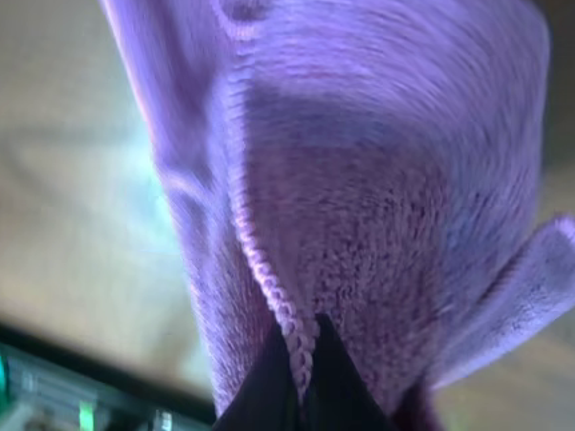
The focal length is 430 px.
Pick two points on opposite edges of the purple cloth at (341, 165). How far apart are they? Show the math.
True span ≈ 19.1 cm
Endpoints: (173, 216), (544, 104)
Span in the image = √((544 − 173)² + (216 − 104)²) = 388 px
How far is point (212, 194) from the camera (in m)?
0.230
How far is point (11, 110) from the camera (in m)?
0.248
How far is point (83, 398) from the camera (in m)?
0.331
